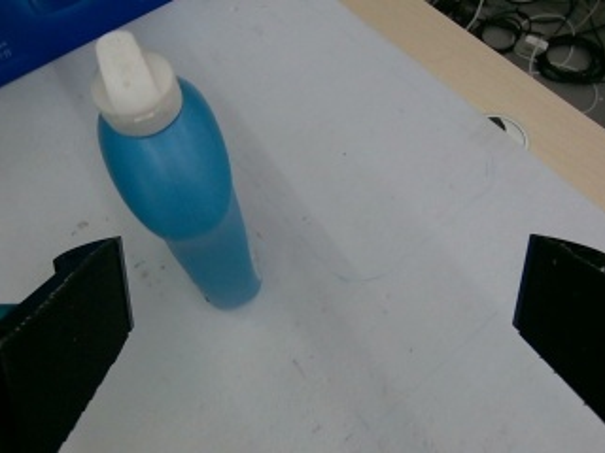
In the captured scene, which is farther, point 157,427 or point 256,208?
point 256,208

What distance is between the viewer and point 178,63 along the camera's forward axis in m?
0.406

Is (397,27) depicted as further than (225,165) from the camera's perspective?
Yes

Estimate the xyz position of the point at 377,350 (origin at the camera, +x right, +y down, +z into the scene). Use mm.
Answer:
(52, 87, 293)

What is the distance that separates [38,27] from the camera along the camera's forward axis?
37.6cm

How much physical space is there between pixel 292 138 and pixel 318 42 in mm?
122

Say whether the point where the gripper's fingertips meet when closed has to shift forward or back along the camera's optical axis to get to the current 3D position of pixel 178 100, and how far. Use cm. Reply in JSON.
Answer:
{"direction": "forward", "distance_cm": 3.6}

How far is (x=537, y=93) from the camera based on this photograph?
41.4cm

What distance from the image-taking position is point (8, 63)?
1.248ft

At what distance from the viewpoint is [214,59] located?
40.8 cm

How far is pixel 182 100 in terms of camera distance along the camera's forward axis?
0.500 feet

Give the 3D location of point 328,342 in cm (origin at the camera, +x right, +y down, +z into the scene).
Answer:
(1.8, 8.3, 29.5)

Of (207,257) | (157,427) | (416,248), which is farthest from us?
(416,248)

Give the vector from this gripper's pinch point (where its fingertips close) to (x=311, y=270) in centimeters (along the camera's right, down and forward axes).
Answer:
(0.4, 2.6, 20.4)

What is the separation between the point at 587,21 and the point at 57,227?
5.799ft

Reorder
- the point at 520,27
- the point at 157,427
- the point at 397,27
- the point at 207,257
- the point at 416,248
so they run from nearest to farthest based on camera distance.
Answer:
the point at 207,257, the point at 157,427, the point at 416,248, the point at 397,27, the point at 520,27

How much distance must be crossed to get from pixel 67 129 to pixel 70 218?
96mm

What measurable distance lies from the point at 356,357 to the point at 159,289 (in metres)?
0.155

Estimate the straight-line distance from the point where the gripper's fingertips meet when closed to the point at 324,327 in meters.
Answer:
0.198

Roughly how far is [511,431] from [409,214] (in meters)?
0.165

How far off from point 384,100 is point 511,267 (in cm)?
18.1

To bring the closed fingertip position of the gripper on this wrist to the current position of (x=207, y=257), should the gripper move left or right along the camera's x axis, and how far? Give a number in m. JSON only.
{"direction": "left", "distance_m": 0.051}

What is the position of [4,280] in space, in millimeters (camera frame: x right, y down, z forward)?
(-239, 43, 312)

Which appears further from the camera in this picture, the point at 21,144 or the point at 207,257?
the point at 21,144

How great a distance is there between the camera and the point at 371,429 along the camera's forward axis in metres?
0.272

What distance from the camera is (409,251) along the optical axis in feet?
1.062

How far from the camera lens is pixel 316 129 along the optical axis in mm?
373
